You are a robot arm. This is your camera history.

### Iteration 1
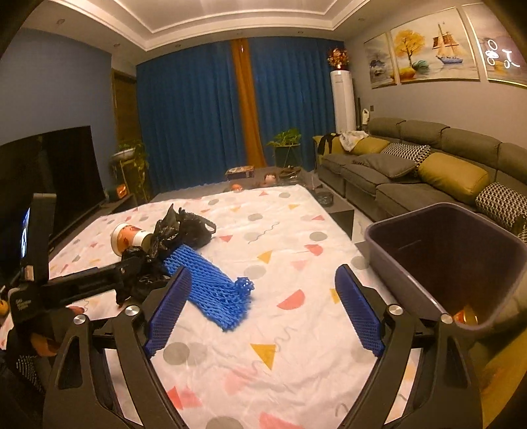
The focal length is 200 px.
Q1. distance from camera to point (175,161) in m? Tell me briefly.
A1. In camera coordinates, point (175,161) has a depth of 3.02 meters.

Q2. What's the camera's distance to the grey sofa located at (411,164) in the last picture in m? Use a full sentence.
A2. The camera depth at the grey sofa located at (411,164) in the last picture is 1.34 meters.


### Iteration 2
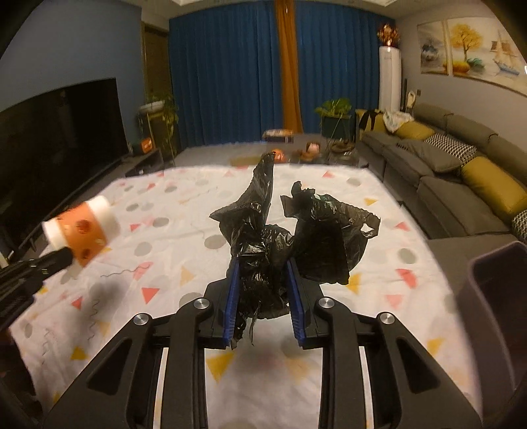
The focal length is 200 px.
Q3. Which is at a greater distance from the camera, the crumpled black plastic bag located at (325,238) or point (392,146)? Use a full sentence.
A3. In terms of distance to the camera, between the crumpled black plastic bag located at (325,238) and point (392,146) the larger belongs to point (392,146).

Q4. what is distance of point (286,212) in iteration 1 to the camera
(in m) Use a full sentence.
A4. Seen from the camera, point (286,212) in iteration 1 lies at a depth of 0.45 meters.


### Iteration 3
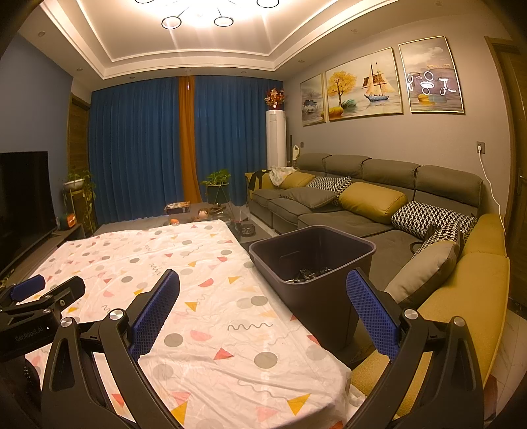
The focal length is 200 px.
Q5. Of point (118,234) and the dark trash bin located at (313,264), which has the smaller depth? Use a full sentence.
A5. Between point (118,234) and the dark trash bin located at (313,264), the one more in the foreground is the dark trash bin located at (313,264).

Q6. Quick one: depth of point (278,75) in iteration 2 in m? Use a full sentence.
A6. The range from the camera to point (278,75) in iteration 2 is 2.43 meters.

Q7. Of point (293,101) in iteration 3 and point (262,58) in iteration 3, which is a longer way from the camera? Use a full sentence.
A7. As for point (293,101) in iteration 3 and point (262,58) in iteration 3, the farther away is point (293,101) in iteration 3.

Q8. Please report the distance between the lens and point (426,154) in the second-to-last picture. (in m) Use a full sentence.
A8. The photo places point (426,154) in the second-to-last picture at a depth of 1.21 meters.

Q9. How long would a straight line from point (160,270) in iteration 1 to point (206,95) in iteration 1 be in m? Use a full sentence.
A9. Between point (160,270) in iteration 1 and point (206,95) in iteration 1, the distance is 3.20 meters.

